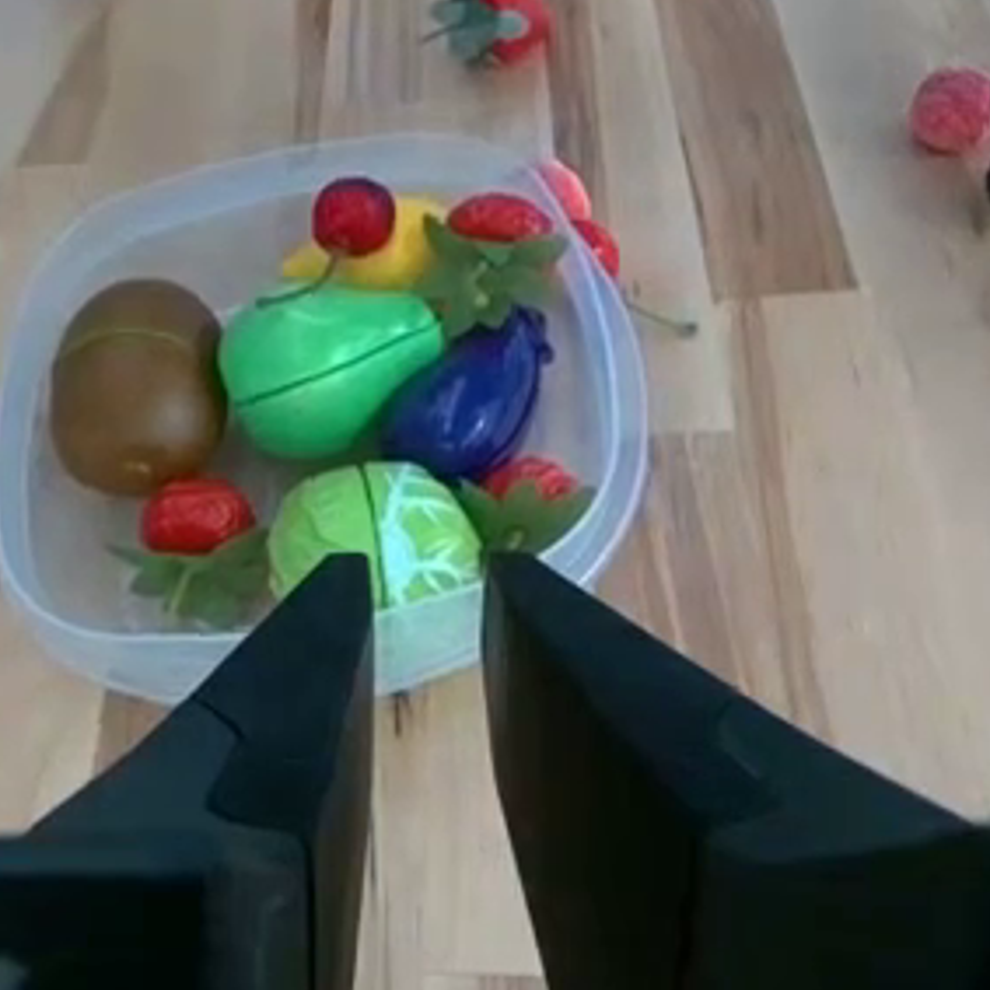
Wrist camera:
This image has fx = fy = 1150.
How far should the jaws open to grab the purple eggplant at (463, 407)? I need it in millimetres. No need to be exact.
=> 30 mm
